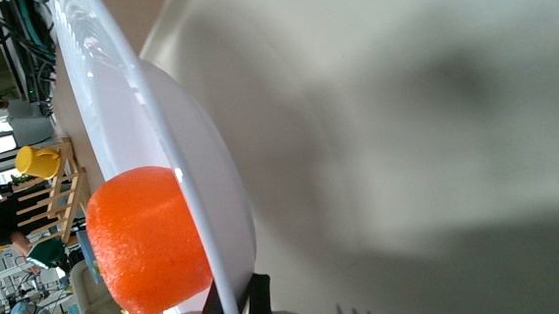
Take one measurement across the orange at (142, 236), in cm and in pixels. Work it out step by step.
Actual size ≈ 6.2 cm
Opposite edges: (119, 174), (169, 308)
Size in pixels = sqrt((169 - 119)^2 + (308 - 174)^2) = 143 px
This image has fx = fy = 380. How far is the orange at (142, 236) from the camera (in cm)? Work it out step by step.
Depth = focal length * actual size / size in pixels = 380 * 6.2 / 143 = 16.5 cm
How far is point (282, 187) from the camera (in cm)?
19.2
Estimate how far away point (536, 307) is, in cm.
10.6
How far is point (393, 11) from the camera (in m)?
0.113
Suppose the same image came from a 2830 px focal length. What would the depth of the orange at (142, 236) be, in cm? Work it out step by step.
Depth = focal length * actual size / size in pixels = 2830 * 6.2 / 143 = 122.7 cm
